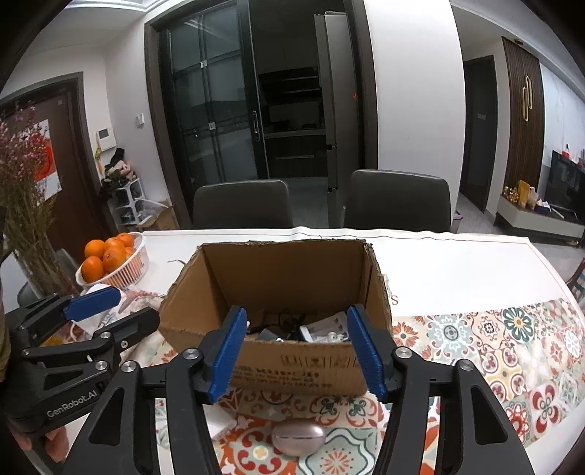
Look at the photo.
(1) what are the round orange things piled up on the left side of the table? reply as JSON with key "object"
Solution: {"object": "oranges"}
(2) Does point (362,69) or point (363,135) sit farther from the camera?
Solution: Probably point (363,135).
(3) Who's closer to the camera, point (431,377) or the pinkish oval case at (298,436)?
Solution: Point (431,377) is in front.
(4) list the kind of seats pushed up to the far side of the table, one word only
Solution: Chairs
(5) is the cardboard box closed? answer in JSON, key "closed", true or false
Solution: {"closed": false}
